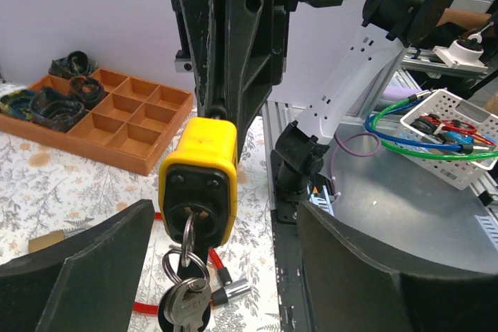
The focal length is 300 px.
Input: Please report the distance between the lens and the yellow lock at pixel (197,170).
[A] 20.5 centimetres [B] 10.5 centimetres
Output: B
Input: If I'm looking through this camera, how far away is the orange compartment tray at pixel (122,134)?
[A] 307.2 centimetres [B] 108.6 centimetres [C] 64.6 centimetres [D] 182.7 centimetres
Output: C
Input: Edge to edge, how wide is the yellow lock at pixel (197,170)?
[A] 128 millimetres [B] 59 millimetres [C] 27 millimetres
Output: C
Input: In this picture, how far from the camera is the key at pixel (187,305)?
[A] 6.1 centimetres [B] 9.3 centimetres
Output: B
